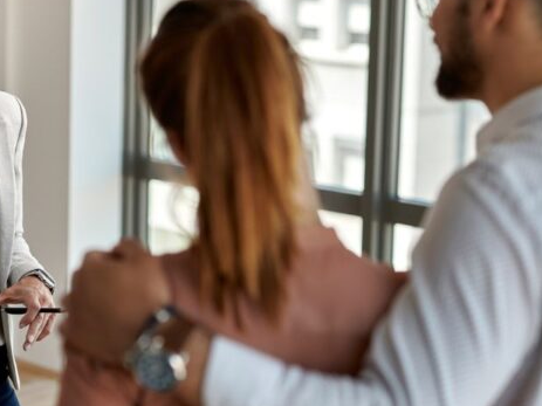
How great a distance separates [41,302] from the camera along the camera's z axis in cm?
264

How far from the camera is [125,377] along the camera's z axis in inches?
49.1

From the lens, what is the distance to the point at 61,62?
526 cm

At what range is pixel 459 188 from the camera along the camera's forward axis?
51.1 inches

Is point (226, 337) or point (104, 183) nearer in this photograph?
point (226, 337)

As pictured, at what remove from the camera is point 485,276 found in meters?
1.23

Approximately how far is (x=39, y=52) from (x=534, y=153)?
4.21 m

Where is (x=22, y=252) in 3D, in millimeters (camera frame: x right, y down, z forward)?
(-528, 105, 2785)

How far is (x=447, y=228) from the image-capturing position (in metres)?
1.27

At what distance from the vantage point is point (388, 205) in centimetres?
468

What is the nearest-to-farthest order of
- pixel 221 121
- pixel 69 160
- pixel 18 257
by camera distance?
1. pixel 221 121
2. pixel 18 257
3. pixel 69 160

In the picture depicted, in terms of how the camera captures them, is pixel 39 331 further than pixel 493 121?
Yes

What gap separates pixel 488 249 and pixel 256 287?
0.71 ft

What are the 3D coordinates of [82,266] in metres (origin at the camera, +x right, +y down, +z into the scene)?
(-0.18, 0.06, 1.25)

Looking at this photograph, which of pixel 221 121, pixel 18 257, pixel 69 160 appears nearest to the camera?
pixel 221 121

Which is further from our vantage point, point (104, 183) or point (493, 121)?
point (104, 183)

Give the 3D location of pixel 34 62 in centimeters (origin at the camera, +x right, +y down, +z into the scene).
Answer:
(-97, -58, 535)

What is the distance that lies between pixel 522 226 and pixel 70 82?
4149 mm

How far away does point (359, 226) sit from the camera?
15.8 ft

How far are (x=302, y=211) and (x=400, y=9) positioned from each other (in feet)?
11.1

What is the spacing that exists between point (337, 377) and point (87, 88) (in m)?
4.23

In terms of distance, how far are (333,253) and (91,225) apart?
168 inches

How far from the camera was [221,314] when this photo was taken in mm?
1241
